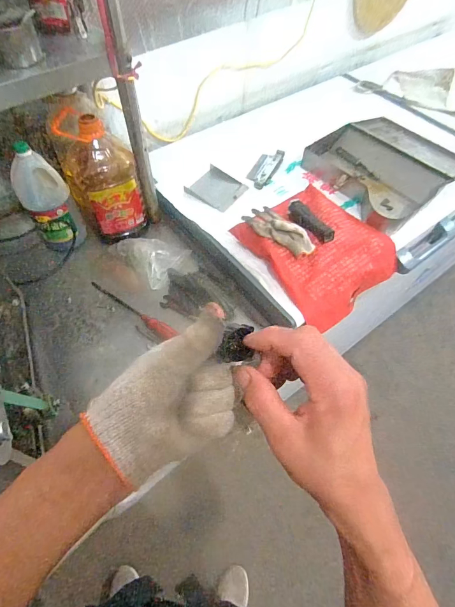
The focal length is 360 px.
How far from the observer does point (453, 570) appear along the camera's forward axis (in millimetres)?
1215

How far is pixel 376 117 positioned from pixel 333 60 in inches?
12.88

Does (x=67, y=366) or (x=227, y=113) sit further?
(x=227, y=113)

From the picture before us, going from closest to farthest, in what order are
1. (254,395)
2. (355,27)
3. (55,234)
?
(254,395)
(55,234)
(355,27)

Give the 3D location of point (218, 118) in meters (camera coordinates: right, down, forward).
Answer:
(-0.030, -0.645, 1.251)

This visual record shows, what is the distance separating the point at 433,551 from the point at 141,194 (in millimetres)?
1520

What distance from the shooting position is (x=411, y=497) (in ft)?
4.414

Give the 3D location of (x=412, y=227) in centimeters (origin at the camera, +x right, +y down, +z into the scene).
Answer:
(50.5, -20.8, 97.6)

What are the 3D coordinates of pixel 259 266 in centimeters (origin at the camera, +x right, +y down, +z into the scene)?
(7.7, -8.7, 85.3)

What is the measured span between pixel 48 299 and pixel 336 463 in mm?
775

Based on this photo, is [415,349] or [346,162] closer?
[346,162]

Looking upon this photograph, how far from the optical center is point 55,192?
2.706ft

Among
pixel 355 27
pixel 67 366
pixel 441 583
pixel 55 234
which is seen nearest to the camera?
pixel 67 366

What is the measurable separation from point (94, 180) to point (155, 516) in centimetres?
105.7

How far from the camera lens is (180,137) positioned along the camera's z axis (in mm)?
1172

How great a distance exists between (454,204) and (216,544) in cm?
128.1

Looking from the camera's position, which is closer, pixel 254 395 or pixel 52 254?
pixel 254 395

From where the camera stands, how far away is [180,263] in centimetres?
91.2

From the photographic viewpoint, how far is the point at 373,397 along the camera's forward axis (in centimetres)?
149.8

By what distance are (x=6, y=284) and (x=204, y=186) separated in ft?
1.797

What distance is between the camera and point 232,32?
107.7cm

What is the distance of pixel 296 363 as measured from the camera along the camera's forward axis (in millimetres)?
243

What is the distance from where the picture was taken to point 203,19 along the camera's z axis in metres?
1.011
